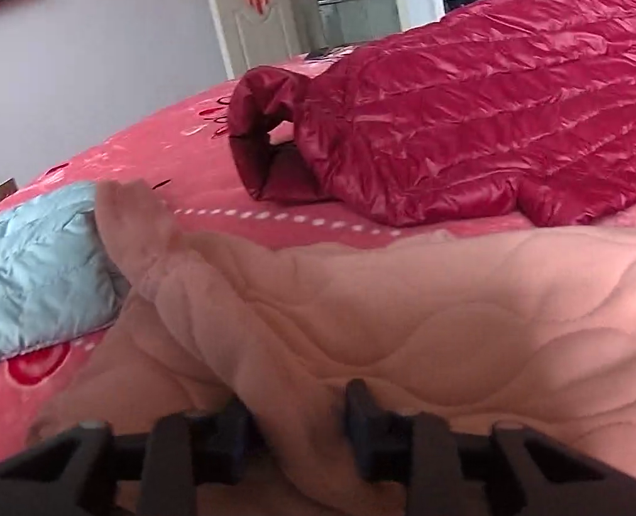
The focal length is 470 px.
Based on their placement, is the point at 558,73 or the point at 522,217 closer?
the point at 522,217

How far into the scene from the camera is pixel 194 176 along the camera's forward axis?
0.509 m

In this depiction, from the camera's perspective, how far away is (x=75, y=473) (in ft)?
0.209

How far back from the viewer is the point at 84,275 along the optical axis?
0.285 meters

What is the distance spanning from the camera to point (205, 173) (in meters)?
0.508

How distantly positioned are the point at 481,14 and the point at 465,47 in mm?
62

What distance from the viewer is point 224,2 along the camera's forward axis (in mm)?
2417

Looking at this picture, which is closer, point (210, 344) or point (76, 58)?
point (210, 344)

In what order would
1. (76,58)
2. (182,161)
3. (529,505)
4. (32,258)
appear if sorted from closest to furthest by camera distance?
(529,505), (32,258), (182,161), (76,58)

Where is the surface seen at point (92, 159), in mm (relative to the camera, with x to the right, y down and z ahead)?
(-379, -170, 714)

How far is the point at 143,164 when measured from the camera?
1.983 ft

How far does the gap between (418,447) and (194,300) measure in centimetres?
8.4

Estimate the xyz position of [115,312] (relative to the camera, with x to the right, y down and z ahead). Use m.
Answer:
(-0.133, 0.035, 0.287)

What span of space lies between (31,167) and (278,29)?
6.481 feet

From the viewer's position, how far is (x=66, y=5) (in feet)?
5.226

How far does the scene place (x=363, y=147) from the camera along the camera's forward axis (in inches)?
14.06

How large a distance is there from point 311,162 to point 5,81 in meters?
1.743

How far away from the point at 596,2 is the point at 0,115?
1.863 metres

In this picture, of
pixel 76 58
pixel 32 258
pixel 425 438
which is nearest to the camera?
pixel 425 438

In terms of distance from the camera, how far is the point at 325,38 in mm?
3472

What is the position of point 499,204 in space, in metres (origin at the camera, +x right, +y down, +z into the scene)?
(0.123, -0.037, 0.299)

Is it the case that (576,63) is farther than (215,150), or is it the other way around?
(215,150)

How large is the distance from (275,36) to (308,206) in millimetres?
2953
